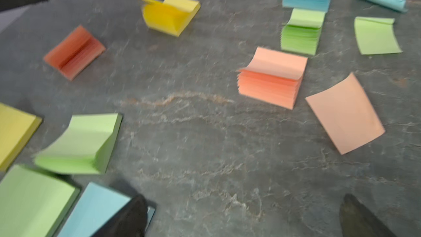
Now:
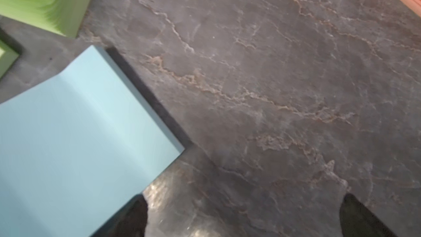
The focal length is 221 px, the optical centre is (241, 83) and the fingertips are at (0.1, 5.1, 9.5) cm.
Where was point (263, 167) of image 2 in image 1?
[198, 210]
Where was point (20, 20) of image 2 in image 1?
[81, 172]
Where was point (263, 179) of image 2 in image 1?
[199, 217]
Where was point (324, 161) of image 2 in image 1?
[231, 195]
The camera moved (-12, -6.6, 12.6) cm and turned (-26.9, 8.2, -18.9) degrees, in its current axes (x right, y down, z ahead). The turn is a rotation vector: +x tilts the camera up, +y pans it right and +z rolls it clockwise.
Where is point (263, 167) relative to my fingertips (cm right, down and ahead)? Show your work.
In image 1: (198, 210)
Lens distortion: small
Without the rotation = (198, 210) rotated by (26.9, -8.2, 18.9) degrees = (151, 75)
Shift in x = 151 - 263 = -112 px
Pixels from centre = 151 - 241 = -90 px
Depth = (focal length · move right - pixels from centre · move ahead) / shift = (221 · (-12) - (-90) · 12.6) / (-112) = (-2652 - (-1134)) / (-112) = -1518 / (-112) = 13.6 cm
Right of the camera ≈ 1.4 cm
Down from the camera ≈ 4.8 cm
From the fingertips = (right, down, depth) - fingertips = (1.4, 4.8, 13.6) - (0.1, 5.1, 9.5) = (1.3, -0.3, 4.1) cm
Between the fingers? no
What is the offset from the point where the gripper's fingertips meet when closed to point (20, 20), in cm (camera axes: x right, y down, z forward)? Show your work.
In image 1: (81, 172)
Lens distortion: small, but non-square pixels can throw off triangulation
Estimated depth ≈ 12.4 cm
Right of the camera ≈ -12.5 cm
Down from the camera ≈ -3.3 cm
From the fingertips = (right, down, depth) - fingertips = (-12.5, -3.3, 12.4) - (0.1, 5.1, 9.5) = (-12.6, -8.4, 2.9) cm
Between the fingers? no
